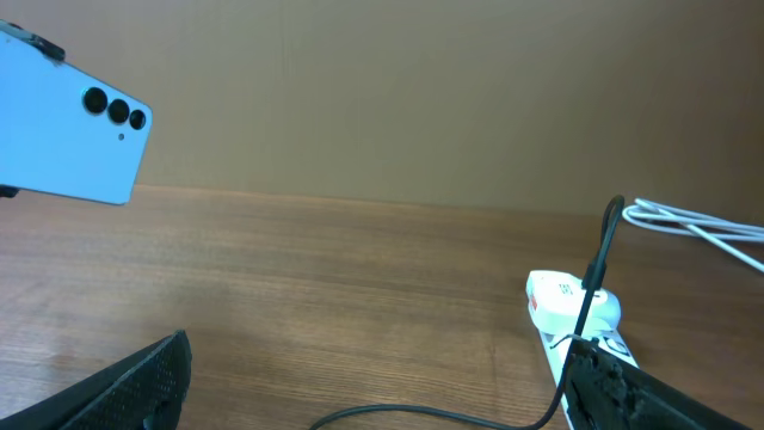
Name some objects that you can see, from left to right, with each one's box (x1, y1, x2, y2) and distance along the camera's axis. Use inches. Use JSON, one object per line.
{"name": "white power strip", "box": [526, 270, 639, 429], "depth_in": 13.0}
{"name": "white plug adapter", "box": [526, 270, 621, 336], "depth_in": 13.0}
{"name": "white cable", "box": [622, 198, 764, 274], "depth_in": 22.7}

